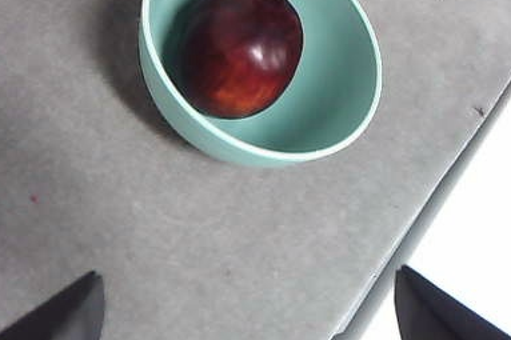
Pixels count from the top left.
closest to end effector among the pale green bowl seen at (328, 103) and the dark maroon plum seen at (243, 43): the dark maroon plum
